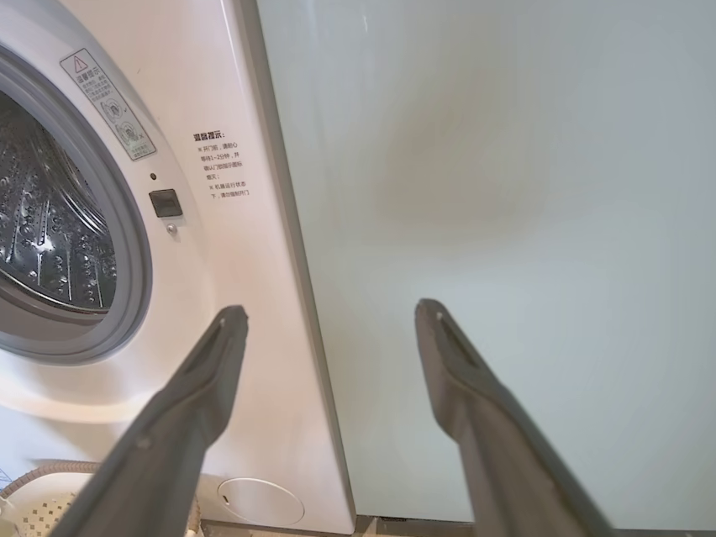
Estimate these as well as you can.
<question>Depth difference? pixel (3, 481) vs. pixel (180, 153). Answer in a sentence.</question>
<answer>The distance from the camera to pixel (3, 481) minus the distance to pixel (180, 153) comes out to 31.3 cm.</answer>
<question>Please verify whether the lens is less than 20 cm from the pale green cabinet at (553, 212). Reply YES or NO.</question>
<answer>NO</answer>
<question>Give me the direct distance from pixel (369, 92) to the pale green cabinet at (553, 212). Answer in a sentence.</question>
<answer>The 3D distance between pixel (369, 92) and the pale green cabinet at (553, 212) comes to 14.5 cm.</answer>
